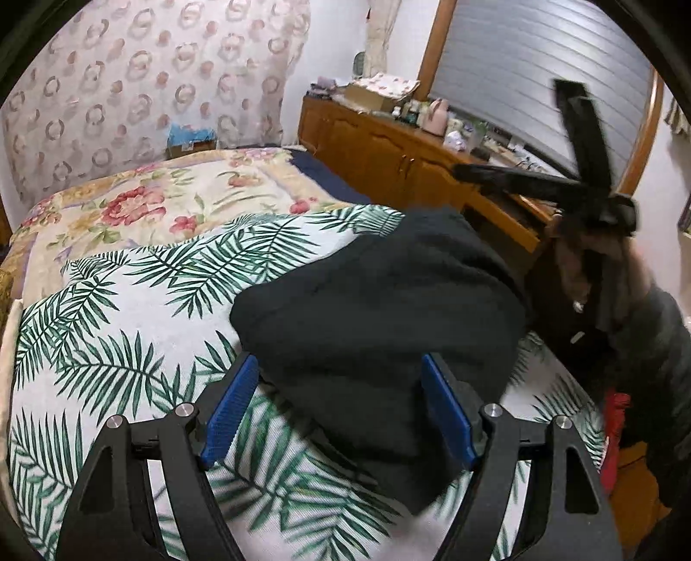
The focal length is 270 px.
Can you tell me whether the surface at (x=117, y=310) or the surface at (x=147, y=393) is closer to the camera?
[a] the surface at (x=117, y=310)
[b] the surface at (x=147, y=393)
b
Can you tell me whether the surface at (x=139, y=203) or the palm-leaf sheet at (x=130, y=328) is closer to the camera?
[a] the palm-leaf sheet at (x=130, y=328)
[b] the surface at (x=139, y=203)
a
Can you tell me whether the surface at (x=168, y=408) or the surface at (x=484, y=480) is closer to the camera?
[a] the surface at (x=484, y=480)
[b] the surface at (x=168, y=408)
a
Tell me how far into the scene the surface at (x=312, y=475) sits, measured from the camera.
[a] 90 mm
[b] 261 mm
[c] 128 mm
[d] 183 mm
c
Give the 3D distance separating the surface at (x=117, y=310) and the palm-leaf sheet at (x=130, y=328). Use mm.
27 mm
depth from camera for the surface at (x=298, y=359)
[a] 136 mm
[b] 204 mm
a
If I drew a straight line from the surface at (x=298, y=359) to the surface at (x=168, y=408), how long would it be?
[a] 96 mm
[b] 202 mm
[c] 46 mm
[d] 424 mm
a
